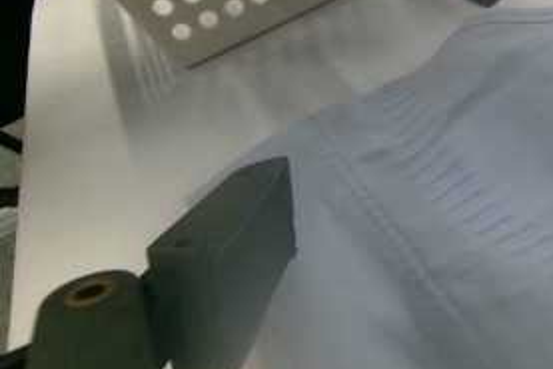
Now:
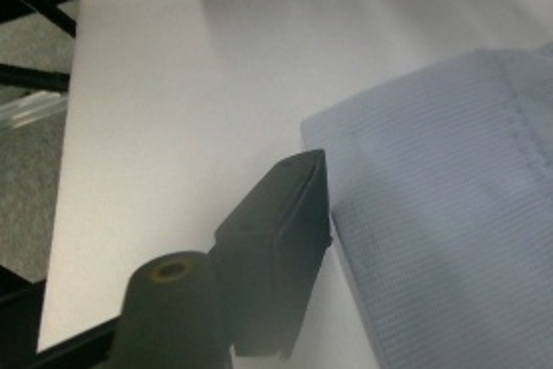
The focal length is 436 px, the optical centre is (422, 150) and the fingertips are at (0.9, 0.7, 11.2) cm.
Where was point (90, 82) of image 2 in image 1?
[35, 196]
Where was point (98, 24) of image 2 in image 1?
[40, 152]
